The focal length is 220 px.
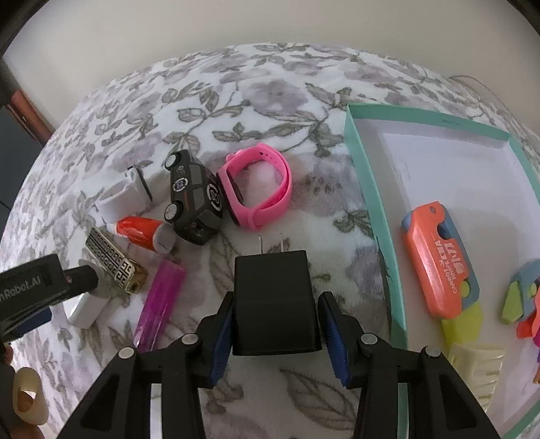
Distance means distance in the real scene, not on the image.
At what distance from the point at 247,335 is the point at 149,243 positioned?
3.34 inches

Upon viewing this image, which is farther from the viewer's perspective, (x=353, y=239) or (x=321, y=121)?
(x=321, y=121)

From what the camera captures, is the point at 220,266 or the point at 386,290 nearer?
the point at 386,290

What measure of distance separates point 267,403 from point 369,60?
0.399m

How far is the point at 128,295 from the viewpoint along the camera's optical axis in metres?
0.135

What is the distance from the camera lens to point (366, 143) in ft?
0.528

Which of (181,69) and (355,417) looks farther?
(181,69)

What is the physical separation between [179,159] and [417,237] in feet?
0.520

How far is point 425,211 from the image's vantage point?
107 millimetres

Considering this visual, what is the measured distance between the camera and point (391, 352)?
0.195 ft

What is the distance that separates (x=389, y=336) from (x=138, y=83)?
527mm

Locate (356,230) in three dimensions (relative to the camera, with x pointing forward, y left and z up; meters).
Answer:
(0.134, -0.055, -0.007)

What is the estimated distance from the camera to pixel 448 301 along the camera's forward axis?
8.4cm

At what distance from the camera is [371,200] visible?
0.400 feet

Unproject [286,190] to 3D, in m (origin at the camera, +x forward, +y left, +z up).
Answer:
(0.139, -0.010, 0.018)

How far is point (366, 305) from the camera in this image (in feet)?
0.370

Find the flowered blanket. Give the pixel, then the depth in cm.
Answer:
[273, 93], 21.2 cm

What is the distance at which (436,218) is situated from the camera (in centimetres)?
10.4

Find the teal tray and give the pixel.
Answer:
(377, 216)

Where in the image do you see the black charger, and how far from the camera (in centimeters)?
(275, 302), 9.7 centimeters
